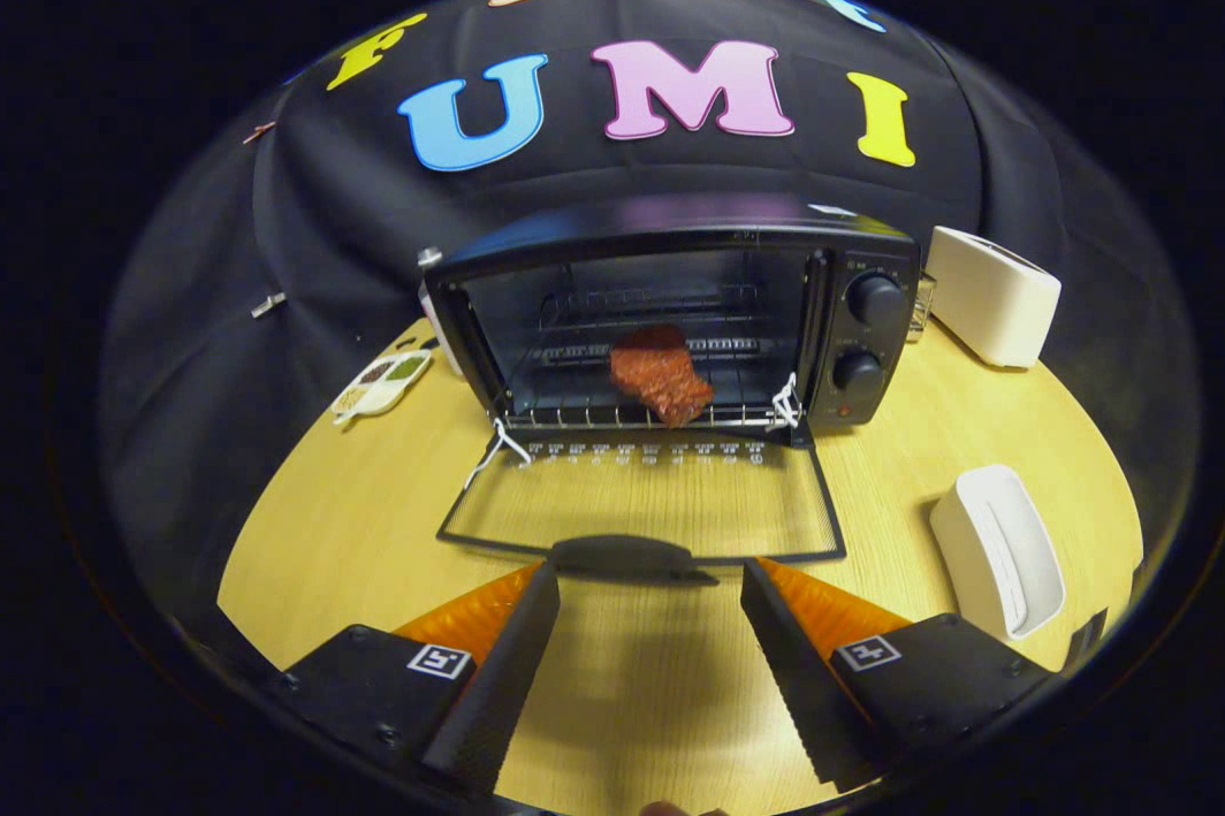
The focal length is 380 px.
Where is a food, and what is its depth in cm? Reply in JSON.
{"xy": [660, 375], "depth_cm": 25.6}
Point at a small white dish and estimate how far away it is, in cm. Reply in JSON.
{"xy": [382, 384], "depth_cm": 44.5}
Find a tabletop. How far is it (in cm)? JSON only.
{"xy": [633, 678], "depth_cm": 16.7}
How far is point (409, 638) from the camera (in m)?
0.074
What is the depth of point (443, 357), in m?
0.493
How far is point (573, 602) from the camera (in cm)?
21.3
